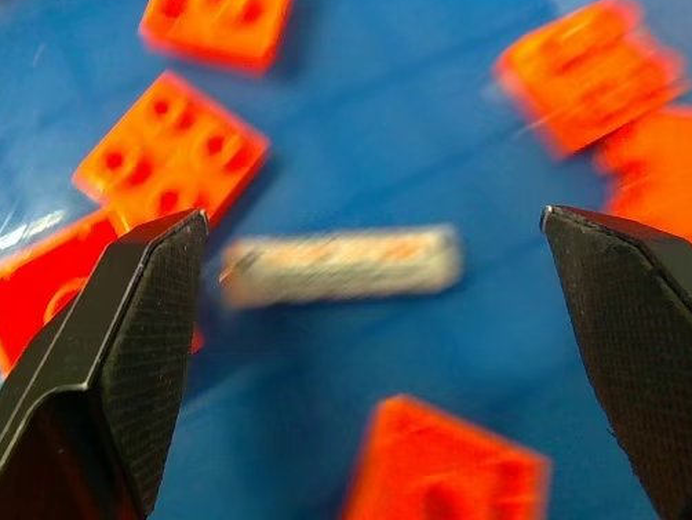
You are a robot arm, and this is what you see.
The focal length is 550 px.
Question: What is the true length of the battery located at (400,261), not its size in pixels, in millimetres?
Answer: 56 mm

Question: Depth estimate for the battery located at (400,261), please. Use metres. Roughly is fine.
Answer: 0.12 m

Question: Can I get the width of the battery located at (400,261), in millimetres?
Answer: 15 mm

